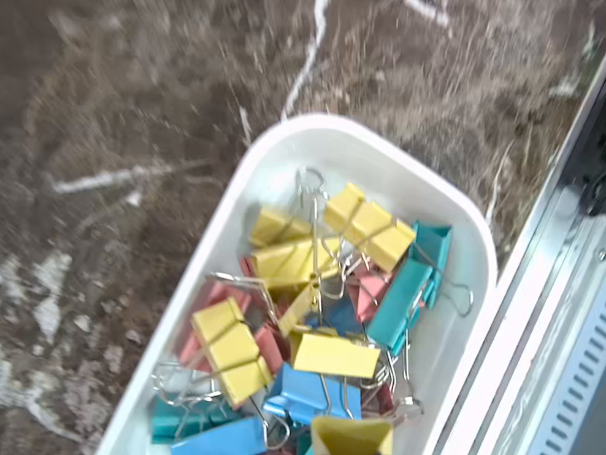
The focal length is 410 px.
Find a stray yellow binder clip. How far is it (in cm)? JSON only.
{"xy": [376, 233], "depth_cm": 22.8}
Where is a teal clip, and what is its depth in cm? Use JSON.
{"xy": [392, 322], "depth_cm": 23.6}
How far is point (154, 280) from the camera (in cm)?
25.3
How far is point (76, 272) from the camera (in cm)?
24.1
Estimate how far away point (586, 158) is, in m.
0.339
